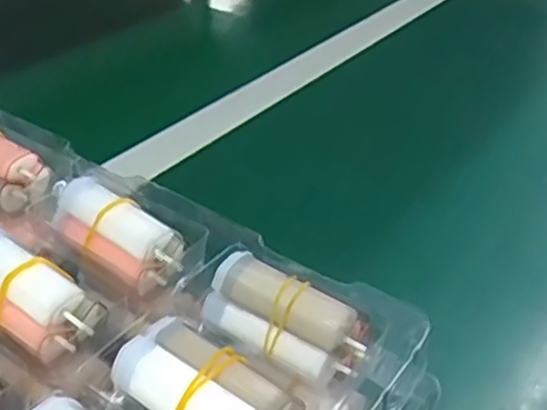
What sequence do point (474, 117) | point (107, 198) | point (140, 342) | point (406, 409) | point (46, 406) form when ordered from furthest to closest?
point (474, 117)
point (107, 198)
point (406, 409)
point (140, 342)
point (46, 406)

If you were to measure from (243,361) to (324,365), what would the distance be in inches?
1.37

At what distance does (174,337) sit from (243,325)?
3.4 centimetres

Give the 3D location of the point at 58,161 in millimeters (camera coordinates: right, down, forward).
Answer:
(-117, -24, 371)

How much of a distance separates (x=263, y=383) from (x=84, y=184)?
0.471ft

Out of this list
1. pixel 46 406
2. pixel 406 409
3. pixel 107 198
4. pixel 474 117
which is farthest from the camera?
pixel 474 117

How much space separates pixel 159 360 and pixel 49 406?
0.133ft

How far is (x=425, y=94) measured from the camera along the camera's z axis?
0.864 meters

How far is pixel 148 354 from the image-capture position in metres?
0.251

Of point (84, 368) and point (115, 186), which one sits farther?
point (115, 186)

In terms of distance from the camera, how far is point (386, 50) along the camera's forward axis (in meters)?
0.821

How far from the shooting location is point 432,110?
88.9 cm

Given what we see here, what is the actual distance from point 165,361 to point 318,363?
0.060 meters

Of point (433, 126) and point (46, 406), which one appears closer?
point (46, 406)

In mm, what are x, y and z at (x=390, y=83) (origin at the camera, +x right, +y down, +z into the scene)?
(148, -154, 858)

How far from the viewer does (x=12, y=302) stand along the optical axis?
0.915 feet

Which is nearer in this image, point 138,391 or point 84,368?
point 138,391

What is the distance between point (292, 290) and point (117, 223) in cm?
9.1

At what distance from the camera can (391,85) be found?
86.3cm

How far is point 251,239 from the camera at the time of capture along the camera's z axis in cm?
32.0

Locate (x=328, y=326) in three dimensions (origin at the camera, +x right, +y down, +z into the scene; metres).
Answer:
(0.021, 0.047, 0.265)

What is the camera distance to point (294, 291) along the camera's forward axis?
27.7 centimetres

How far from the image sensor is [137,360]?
250mm
